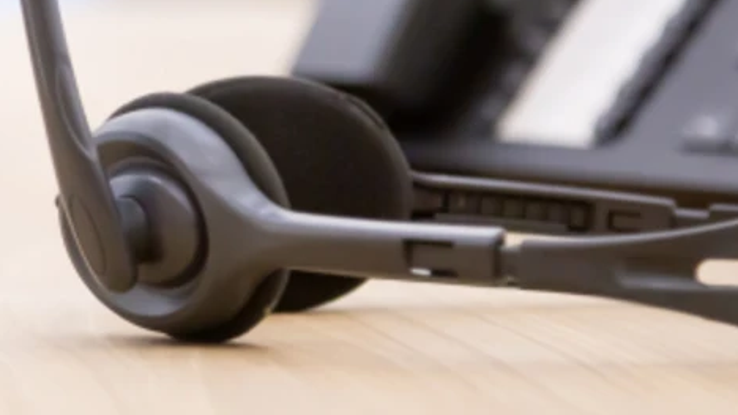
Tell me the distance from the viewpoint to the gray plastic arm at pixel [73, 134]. Maybe 56.9 cm.
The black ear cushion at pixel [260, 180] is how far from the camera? Looks like 58.3 cm.
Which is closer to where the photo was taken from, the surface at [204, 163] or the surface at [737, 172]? The surface at [204, 163], by the look of it.
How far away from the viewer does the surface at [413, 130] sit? I'd estimate 77.3 cm.
